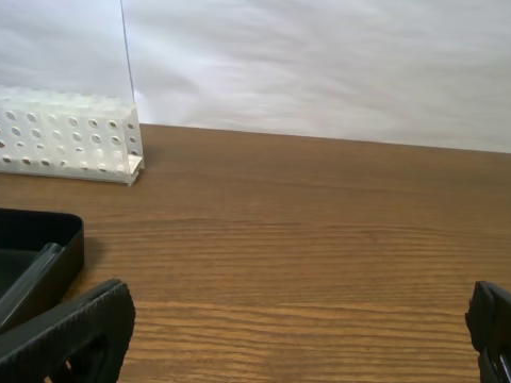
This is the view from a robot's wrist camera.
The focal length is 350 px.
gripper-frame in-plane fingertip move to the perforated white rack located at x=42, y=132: left: 310 millimeters, down: 55 millimeters
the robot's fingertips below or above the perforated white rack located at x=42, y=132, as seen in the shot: below
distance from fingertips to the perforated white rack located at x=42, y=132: 445 millimeters
